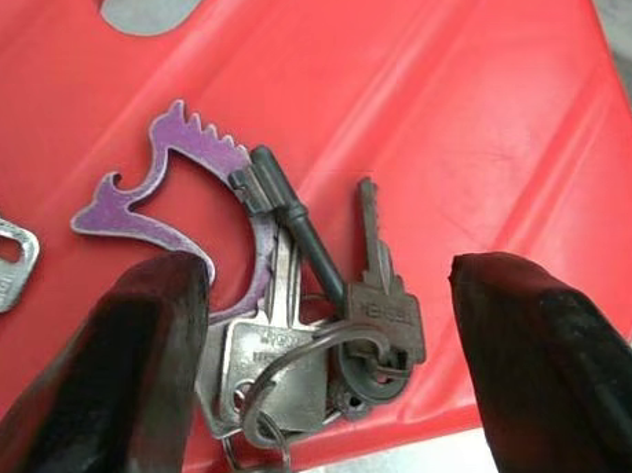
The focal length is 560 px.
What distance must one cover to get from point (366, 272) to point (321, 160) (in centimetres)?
3.3

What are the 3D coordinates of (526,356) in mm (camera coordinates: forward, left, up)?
(72, -27, -15)

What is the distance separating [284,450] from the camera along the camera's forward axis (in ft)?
0.368

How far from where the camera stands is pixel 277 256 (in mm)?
124

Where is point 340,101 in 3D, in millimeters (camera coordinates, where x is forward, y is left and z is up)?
(144, -6, 35)

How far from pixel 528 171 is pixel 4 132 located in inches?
5.16

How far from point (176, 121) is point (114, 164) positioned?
0.71 inches

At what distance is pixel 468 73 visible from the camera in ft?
0.497

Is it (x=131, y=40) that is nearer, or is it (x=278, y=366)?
(x=278, y=366)

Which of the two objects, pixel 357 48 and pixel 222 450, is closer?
pixel 222 450

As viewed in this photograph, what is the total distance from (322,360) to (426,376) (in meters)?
0.032

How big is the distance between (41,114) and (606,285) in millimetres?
149

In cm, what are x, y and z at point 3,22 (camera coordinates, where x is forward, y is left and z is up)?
(13.4, 7.7, 5.3)

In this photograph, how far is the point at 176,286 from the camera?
84 millimetres

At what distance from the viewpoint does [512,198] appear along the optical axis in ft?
0.483

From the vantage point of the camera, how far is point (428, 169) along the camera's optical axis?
145mm

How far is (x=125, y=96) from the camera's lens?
0.443 ft

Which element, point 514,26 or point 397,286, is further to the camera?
point 514,26

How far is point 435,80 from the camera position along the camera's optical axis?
0.150 m

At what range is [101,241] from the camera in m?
0.128

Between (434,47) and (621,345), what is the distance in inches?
4.18
